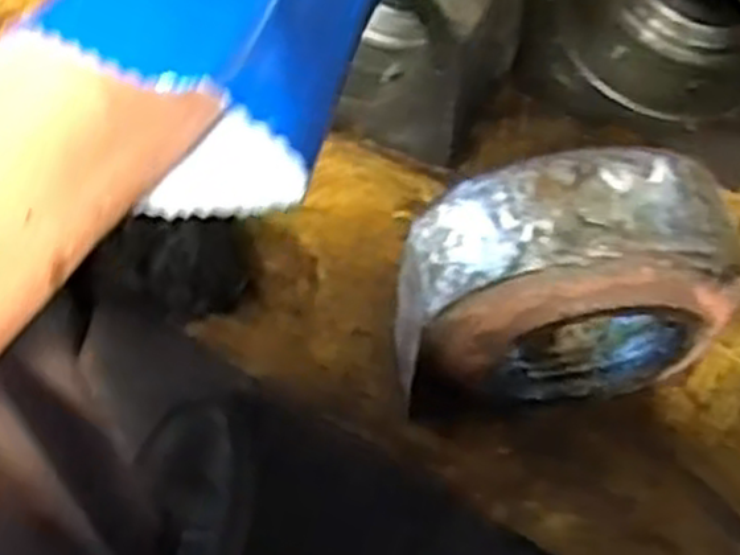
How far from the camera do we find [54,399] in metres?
0.399

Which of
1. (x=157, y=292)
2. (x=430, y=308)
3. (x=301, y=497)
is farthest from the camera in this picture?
(x=157, y=292)

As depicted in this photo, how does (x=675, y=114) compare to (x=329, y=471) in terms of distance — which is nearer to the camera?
(x=329, y=471)

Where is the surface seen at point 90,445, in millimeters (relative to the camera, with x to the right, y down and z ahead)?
(-117, 70, 418)

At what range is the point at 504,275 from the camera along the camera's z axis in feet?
2.128

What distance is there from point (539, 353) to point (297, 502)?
0.742 ft

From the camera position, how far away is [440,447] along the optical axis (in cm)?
83.8

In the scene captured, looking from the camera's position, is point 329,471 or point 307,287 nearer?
point 329,471

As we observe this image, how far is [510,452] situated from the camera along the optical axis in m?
0.844

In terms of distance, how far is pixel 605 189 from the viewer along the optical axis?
664mm

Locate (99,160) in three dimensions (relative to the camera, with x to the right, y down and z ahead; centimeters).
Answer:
(-7.7, -3.3, 28.4)

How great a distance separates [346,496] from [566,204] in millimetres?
293

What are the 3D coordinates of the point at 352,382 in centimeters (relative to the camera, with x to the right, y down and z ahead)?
(-1.6, 8.9, 87.0)

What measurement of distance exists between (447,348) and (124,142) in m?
0.442

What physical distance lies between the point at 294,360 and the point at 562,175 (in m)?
0.316

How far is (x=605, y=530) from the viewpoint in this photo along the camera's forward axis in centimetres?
80.7

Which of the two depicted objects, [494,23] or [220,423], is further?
[494,23]

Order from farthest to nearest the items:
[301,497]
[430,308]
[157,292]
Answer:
[157,292] > [301,497] > [430,308]

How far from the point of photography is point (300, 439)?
2.647 feet

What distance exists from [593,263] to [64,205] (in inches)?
16.75

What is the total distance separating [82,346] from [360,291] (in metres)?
0.253

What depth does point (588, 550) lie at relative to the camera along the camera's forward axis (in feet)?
2.628

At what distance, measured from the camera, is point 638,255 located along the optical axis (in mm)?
641
